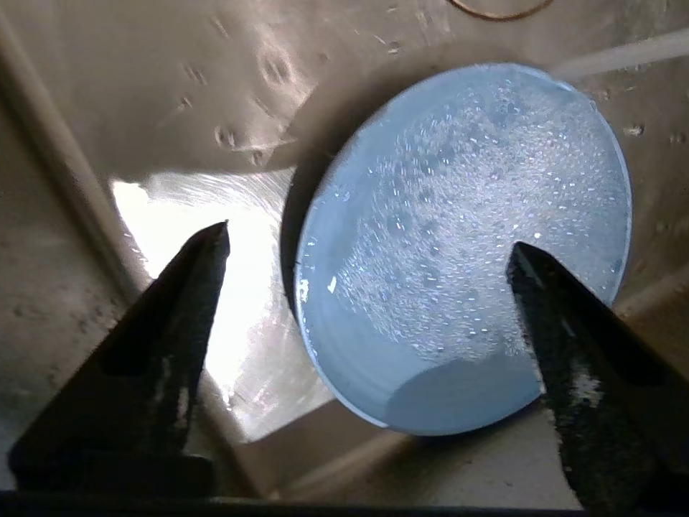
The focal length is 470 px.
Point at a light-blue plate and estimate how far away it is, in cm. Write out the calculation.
Position in the image: (461, 245)
Edges: (340, 400), (582, 92)
Apparent span = sqrt((582 - 340)^2 + (400 - 92)^2) = 392 px
Physical span: about 19.8 cm
Depth = focal length * physical span / apparent span = 470 * 19.8 / 392 = 23.7 cm
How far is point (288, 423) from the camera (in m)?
0.266
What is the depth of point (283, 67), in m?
0.215
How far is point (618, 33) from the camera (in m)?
0.262
